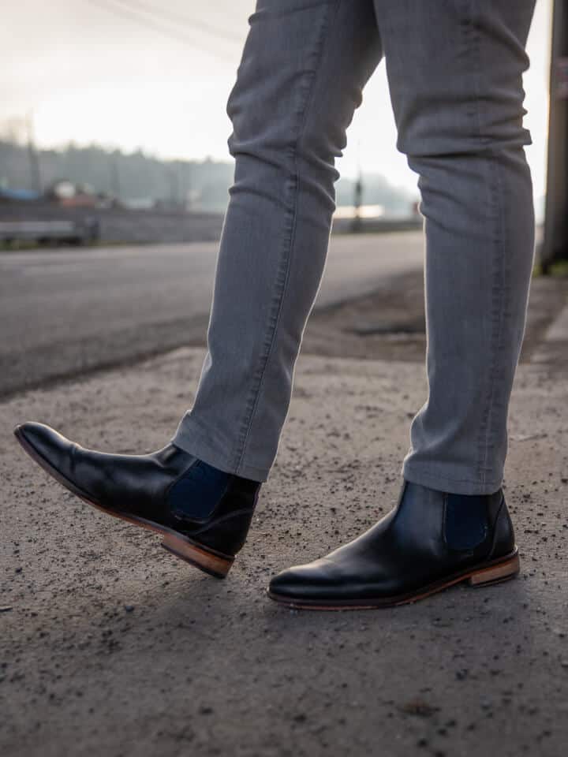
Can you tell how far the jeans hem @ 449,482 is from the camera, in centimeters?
Maybe 140.1 centimeters.
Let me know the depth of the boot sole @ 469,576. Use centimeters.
Looks like 144.1 centimeters.
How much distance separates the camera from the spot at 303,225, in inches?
The spot at 303,225 sits about 57.1 inches away.
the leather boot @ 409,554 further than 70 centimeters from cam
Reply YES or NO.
YES.
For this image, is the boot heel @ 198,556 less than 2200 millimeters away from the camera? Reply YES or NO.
YES.
